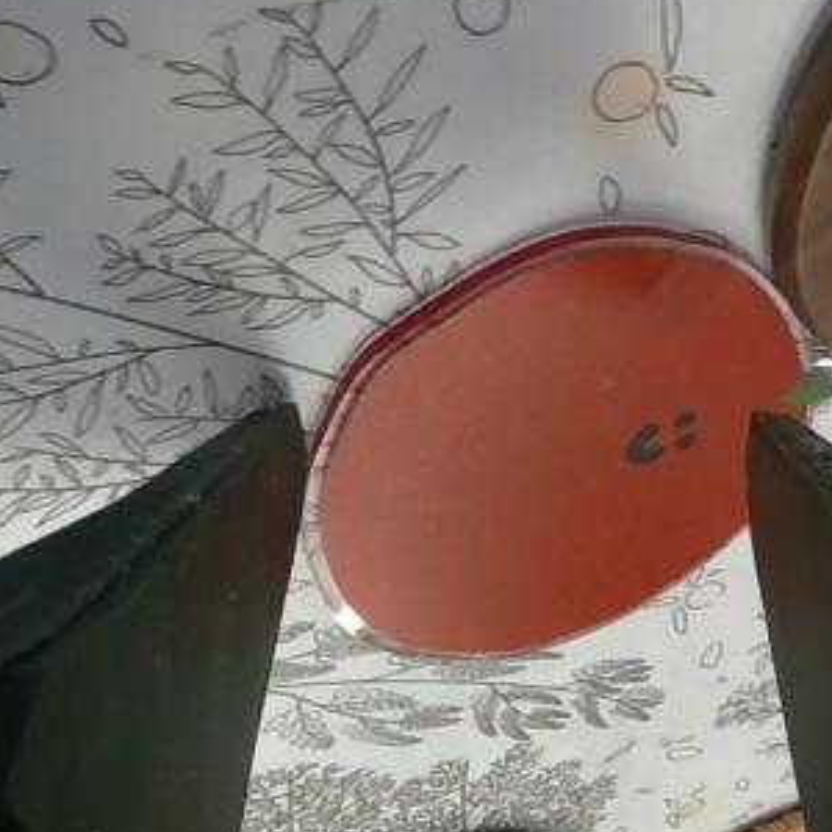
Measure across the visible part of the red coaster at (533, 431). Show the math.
Real span ≈ 7.5 cm
Edges: (328, 590), (771, 295)
Span in the image = √((771 − 328)² + (590 − 295)²) = 532 px
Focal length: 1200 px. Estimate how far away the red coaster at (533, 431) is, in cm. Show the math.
Distance from the camera = focal length × real span / span in the image = 1200 × 7.5 / 532 = 16.9 cm
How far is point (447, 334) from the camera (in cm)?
14.7
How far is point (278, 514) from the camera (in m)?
0.134
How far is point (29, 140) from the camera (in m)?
0.113
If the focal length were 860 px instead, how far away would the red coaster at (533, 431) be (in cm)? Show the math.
Distance from the camera = focal length × real span / span in the image = 860 × 7.5 / 532 = 12.1 cm
